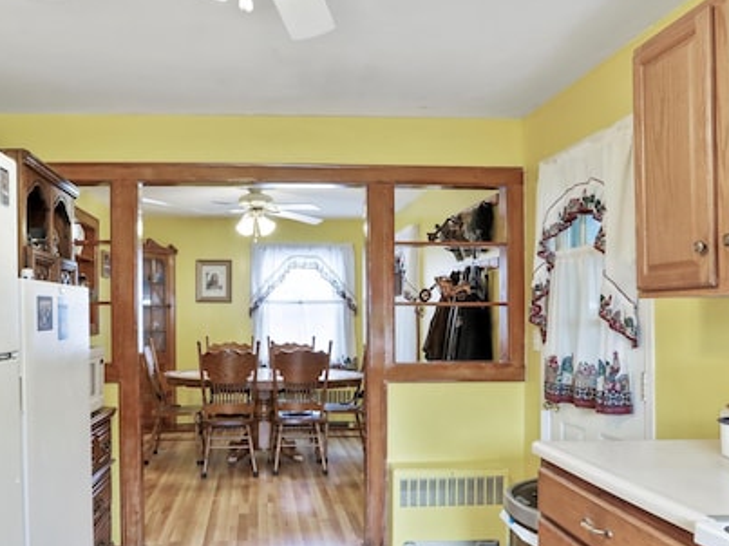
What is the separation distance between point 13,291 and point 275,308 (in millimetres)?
4860

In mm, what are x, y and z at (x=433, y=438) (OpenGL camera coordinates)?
(364, -911, -3188)

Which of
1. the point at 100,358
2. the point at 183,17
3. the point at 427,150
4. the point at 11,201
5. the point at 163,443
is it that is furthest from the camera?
the point at 163,443

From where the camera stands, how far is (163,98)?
2.80 m

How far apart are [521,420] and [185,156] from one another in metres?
2.32

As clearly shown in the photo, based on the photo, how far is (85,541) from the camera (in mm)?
1945

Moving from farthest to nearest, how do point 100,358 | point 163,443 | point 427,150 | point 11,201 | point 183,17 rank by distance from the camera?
point 163,443 > point 427,150 > point 100,358 > point 183,17 > point 11,201

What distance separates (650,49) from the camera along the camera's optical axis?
5.95 feet

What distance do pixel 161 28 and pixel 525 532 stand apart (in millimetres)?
2145

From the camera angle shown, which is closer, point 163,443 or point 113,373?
point 113,373

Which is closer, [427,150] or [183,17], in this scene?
[183,17]

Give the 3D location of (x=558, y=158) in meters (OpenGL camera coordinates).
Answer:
(0.87, 0.52, -2.90)

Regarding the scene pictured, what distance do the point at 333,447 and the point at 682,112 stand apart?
4365 mm

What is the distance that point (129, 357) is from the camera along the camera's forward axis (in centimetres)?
291

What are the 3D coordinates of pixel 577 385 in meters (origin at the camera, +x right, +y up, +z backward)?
(0.89, -0.49, -2.59)

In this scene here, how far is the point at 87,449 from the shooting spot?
6.63 ft

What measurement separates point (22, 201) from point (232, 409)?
2.75 meters

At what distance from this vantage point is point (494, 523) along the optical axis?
3.07m

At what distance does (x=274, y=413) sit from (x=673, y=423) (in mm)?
3048

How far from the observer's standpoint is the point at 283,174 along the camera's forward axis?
123 inches

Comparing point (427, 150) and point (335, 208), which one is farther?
point (335, 208)

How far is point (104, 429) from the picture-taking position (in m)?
2.63

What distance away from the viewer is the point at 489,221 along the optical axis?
3.52 metres
